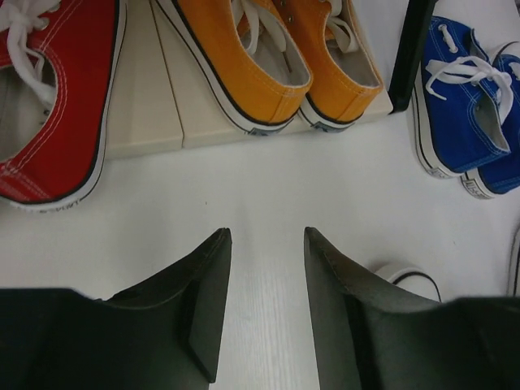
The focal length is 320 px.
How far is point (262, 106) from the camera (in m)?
0.24
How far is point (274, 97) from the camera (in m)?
0.23
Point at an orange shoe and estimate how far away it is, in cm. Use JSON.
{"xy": [255, 69], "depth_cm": 22.3}
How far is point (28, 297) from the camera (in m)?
0.03
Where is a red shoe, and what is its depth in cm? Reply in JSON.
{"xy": [57, 79], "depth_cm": 17.8}
